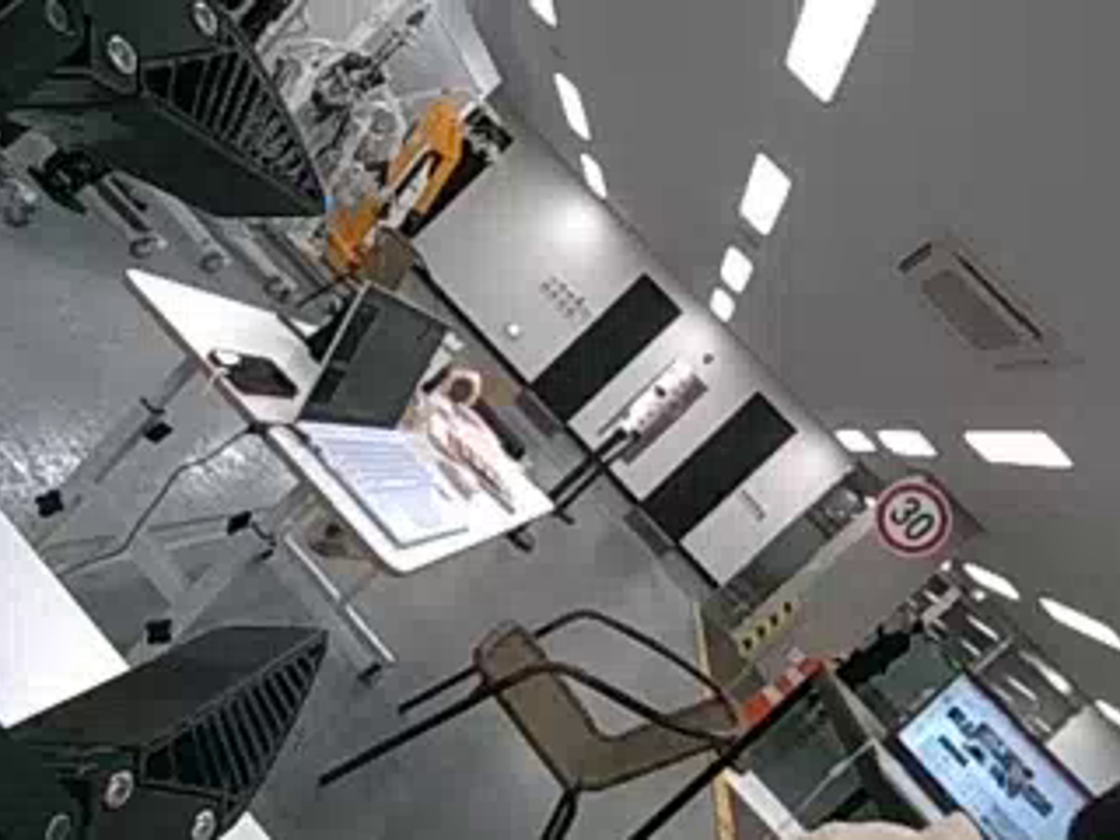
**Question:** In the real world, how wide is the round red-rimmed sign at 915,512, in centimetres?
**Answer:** Approx. 50.6 cm

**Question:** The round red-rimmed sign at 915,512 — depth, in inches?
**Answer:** Approx. 180.3 in

